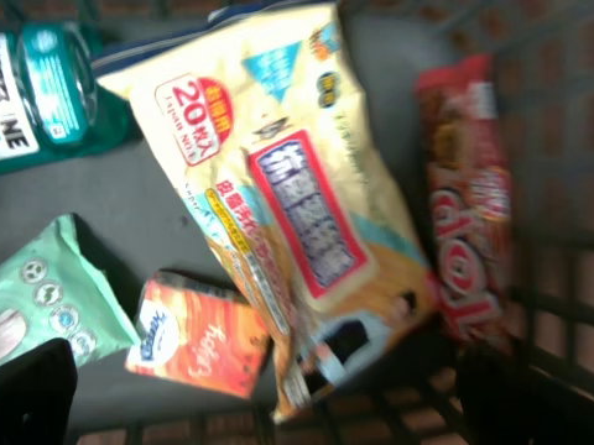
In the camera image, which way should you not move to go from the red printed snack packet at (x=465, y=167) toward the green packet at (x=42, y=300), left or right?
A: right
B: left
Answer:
A
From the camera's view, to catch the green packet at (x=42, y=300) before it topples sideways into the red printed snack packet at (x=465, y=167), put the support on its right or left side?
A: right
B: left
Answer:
A
